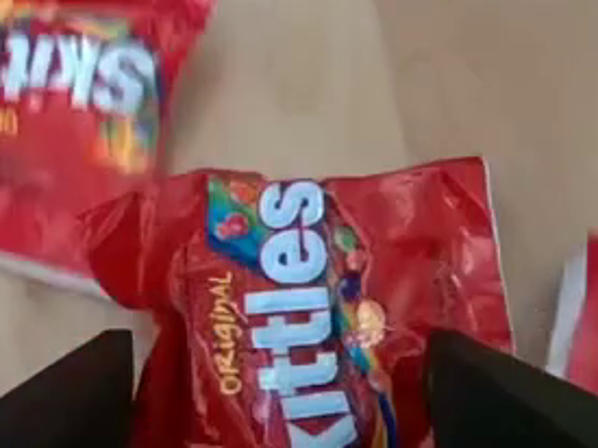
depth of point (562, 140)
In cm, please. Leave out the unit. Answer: 13.8
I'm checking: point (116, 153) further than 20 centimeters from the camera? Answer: no
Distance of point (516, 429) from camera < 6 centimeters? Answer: no
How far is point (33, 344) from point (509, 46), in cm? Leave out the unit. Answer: 10.9
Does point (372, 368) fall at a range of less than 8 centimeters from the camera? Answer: no
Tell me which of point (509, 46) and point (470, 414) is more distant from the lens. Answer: point (509, 46)
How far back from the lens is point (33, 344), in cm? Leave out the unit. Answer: 11.7
